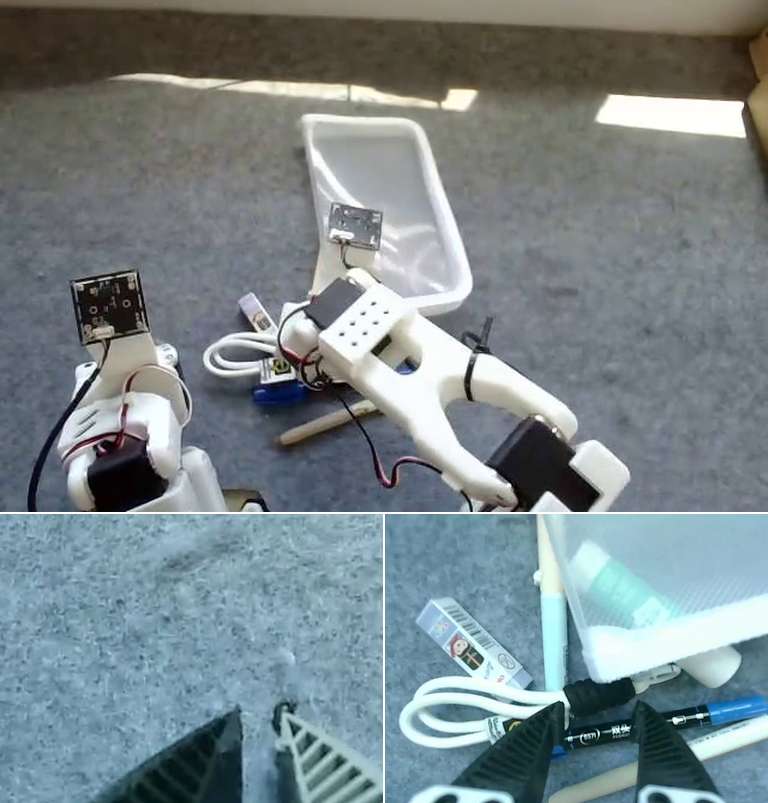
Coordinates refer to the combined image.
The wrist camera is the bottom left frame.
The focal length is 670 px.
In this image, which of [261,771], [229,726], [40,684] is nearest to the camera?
[229,726]

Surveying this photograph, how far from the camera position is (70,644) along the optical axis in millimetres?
214

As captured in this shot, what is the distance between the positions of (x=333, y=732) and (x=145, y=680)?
5.8cm

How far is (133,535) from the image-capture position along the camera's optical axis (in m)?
0.220

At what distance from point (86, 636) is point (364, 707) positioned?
0.289 feet

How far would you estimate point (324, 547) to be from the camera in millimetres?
200

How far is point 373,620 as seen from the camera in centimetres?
19.0

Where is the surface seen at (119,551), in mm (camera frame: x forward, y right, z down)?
(219, -23, -34)

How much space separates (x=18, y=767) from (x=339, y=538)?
0.385 feet

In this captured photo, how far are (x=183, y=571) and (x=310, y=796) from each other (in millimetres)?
116

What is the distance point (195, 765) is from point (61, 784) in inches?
3.53

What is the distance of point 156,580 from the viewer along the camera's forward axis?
8.37 inches

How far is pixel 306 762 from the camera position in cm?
11.9

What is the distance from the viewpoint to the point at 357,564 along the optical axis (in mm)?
196

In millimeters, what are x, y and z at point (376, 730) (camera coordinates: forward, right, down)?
(180, 50, 20)

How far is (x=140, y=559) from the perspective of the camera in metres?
0.216

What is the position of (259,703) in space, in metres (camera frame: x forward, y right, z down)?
(0.192, 0.019, 0.013)

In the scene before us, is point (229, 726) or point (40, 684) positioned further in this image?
point (40, 684)

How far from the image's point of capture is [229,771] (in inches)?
4.95

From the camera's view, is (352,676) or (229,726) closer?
(229,726)

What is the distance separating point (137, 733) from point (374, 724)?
0.224 ft

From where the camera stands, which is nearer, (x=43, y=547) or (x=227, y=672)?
(x=227, y=672)

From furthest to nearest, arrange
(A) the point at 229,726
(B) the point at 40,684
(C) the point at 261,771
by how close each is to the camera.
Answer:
(B) the point at 40,684
(C) the point at 261,771
(A) the point at 229,726
